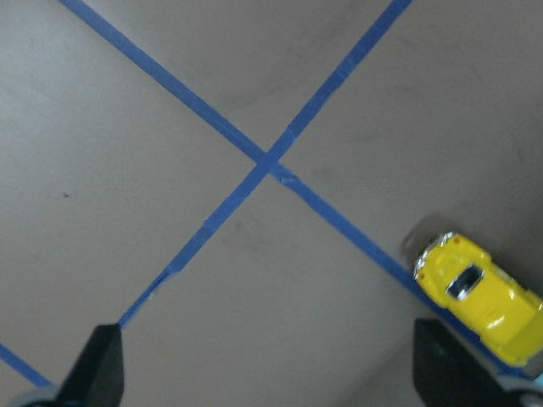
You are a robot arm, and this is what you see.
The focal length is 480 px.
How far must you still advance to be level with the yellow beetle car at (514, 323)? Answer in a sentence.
That'd be 0.143 meters.
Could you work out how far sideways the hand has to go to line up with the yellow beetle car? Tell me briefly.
Estimate: 0.172 meters right.
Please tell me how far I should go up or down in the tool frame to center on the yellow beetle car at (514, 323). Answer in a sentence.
Shift 0.062 meters down.
